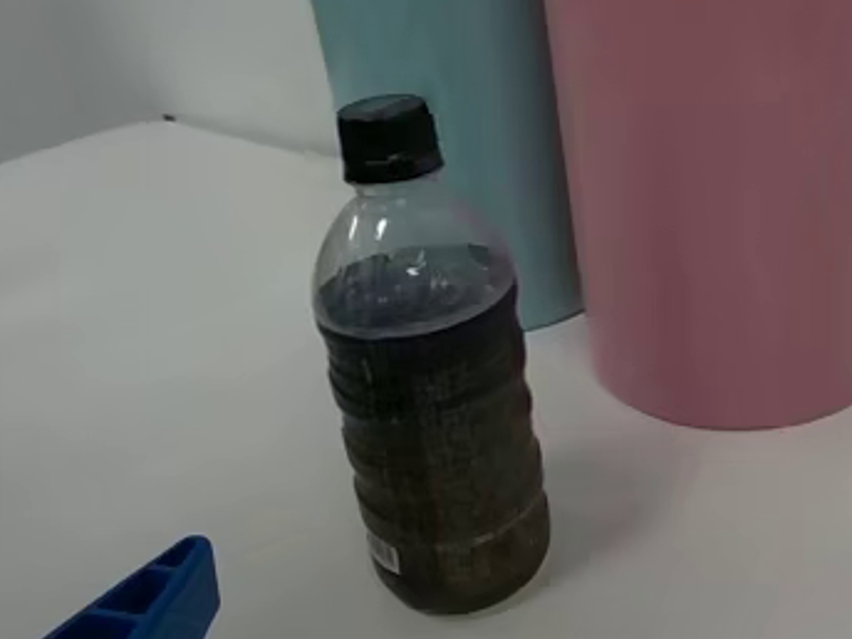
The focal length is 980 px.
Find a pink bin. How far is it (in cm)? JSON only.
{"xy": [729, 105], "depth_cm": 37.5}
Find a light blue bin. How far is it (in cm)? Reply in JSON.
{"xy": [456, 6], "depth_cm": 45.7}
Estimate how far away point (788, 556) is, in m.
0.37
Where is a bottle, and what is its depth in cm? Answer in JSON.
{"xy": [422, 335], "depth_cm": 30.5}
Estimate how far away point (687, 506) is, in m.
0.40
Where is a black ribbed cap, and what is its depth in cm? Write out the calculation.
Location: (377, 137)
Edges: (340, 146), (435, 131)
Apparent span = √((435 − 340)² + (146 − 131)²) = 96 px
Physical span ≈ 3.0 cm
Distance from the camera = focal length × physical span / apparent span = 980 × 3.0 / 96 = 30.6 cm
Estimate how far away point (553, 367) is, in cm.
50.8
